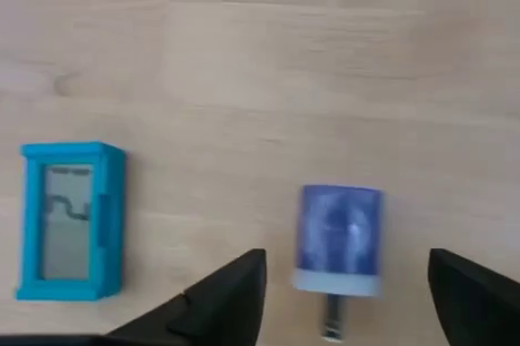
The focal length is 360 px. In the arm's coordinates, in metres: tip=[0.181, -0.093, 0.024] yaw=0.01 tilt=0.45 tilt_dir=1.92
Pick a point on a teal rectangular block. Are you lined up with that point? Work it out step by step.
Teal rectangular block: at (68, 220)
Where the gripper would land: (348, 259)
Offset right in the image: about -0.115 m
Offset up in the image: about 0.013 m
Image right, in the arm's axes = (cos(yaw), sin(yaw)) = (cos(0.01), sin(0.01)) = (1.000, 0.010)
Image up, in the arm's axes = (-sin(yaw), cos(yaw)) = (-0.010, 1.000)
Move = offset right * image right + offset up * image up = -0.115 * (1.000, 0.010) + 0.013 * (-0.010, 1.000) = (-0.115, 0.012) m
Target = tip + move = (0.181, -0.093) + (-0.115, 0.012) = (0.066, -0.081) m
Distance to move = sqrt((-0.115)^2 + 0.012^2) = 0.116 m
Lined up (within 0.02 m)? 0.116 >= 0.02, so no
